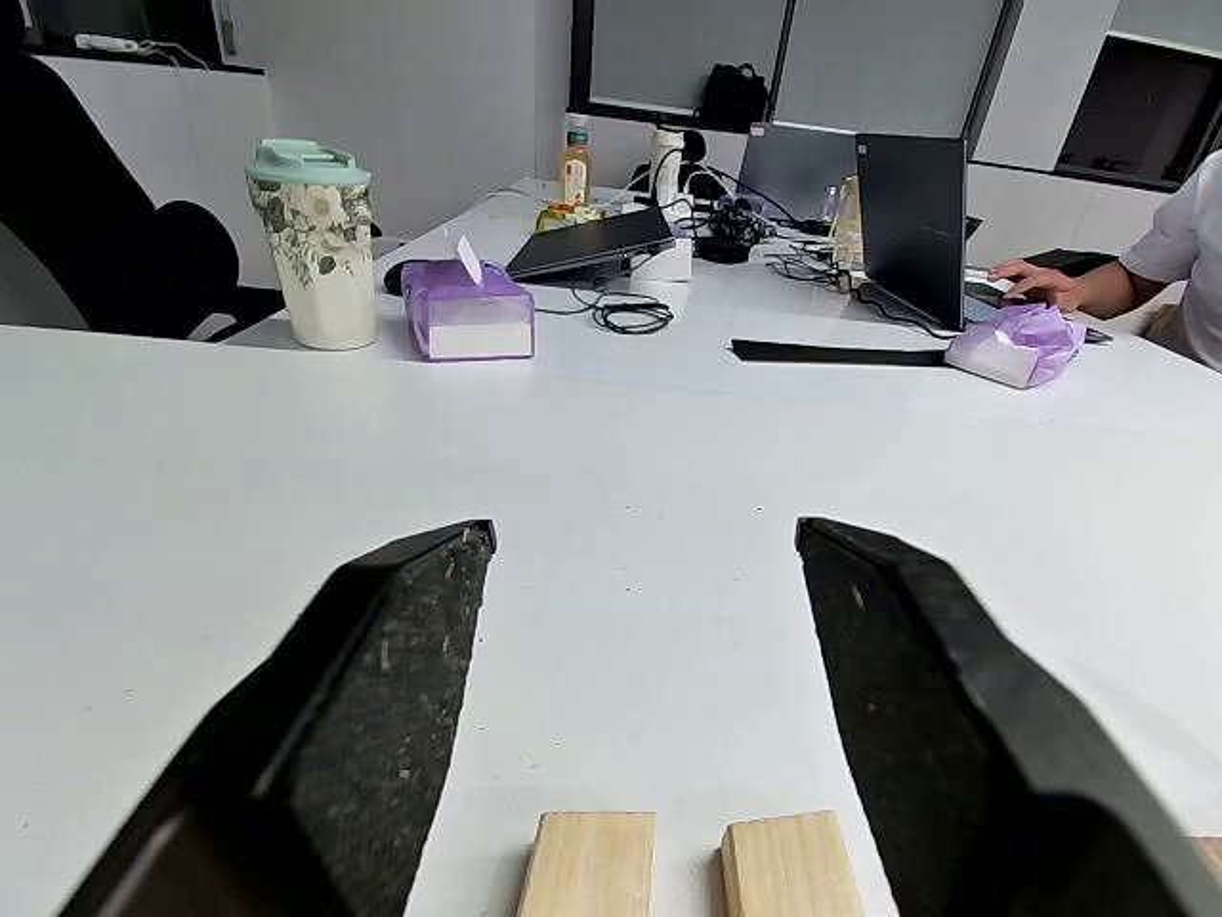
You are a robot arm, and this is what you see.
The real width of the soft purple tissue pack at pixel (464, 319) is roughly 4.3 inches.
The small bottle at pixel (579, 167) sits 44.9 inches from the camera.
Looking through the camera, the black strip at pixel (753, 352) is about 24.9 inches away.
